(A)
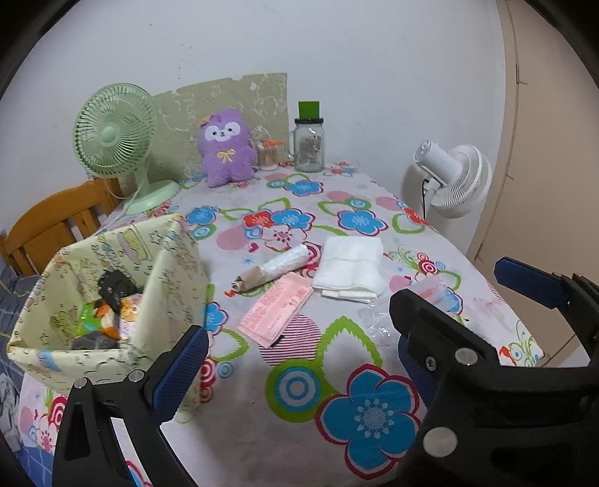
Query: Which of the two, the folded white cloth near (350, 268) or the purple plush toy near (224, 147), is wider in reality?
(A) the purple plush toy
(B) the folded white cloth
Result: (A)
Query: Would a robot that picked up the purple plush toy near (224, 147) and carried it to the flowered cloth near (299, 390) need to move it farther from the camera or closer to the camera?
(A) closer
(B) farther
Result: (A)
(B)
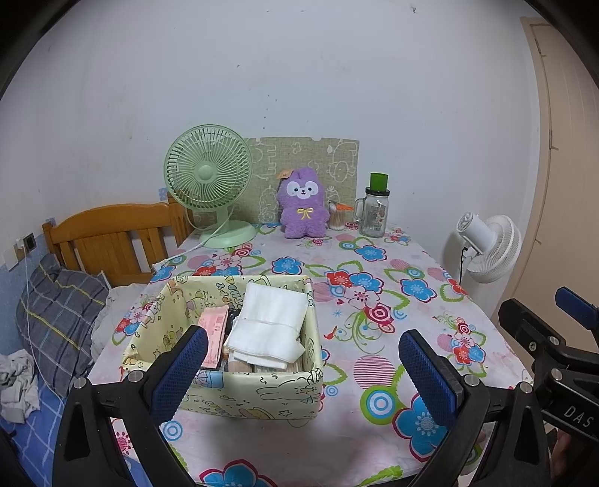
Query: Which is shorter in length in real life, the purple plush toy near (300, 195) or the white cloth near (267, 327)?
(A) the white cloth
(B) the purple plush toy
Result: (A)
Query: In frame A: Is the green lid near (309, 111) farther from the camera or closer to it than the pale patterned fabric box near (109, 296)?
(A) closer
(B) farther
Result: (B)
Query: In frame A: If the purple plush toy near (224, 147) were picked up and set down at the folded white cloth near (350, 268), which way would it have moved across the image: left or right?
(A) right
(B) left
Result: (A)
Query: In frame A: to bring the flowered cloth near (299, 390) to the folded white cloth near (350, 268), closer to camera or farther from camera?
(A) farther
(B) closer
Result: (A)
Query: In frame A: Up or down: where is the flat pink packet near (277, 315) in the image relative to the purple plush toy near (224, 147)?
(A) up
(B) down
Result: (B)
